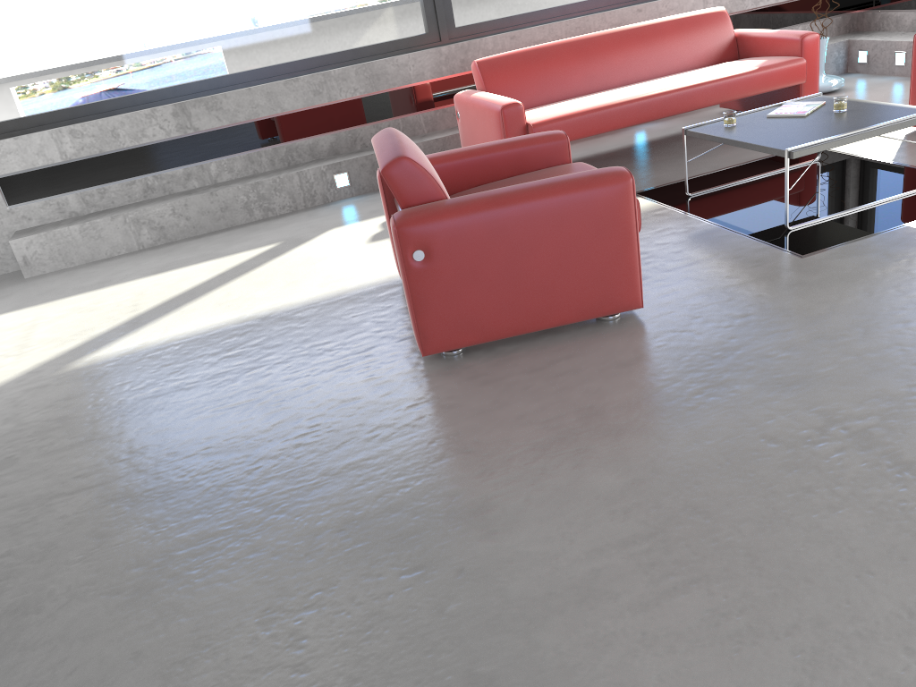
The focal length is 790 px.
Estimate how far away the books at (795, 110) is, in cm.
479.6
